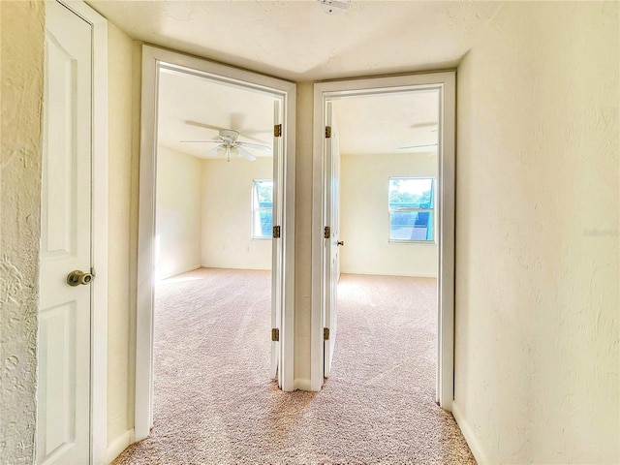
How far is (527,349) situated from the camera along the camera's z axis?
0.83m

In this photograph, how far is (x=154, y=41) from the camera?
123cm

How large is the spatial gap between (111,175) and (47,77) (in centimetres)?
39

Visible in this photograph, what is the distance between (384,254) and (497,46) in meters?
4.19

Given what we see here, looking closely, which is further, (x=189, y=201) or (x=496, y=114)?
(x=189, y=201)

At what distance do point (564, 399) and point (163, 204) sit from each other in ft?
16.7

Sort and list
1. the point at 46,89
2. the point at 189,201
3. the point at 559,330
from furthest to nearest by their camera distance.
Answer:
the point at 189,201 > the point at 46,89 > the point at 559,330

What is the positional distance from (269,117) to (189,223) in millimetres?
3091

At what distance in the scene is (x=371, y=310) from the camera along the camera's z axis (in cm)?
308

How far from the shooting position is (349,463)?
115 centimetres

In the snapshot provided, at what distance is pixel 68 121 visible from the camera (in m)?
0.98

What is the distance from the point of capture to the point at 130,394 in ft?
4.04

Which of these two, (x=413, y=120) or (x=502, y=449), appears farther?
(x=413, y=120)

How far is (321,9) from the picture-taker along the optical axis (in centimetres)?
101

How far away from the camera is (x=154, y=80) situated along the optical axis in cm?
125

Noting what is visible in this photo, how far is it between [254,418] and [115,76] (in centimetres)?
186

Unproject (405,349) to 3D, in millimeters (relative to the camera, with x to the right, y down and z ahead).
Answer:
(821, 1004, 2162)

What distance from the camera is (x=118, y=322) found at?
1.18 meters

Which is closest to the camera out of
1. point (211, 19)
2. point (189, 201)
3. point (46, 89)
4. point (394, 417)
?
point (46, 89)

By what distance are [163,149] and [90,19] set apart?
3767mm

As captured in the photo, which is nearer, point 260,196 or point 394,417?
point 394,417

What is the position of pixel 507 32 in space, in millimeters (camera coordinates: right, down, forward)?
(747, -758, 953)

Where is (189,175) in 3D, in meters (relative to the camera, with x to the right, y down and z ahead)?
(-2.44, -1.15, 5.09)
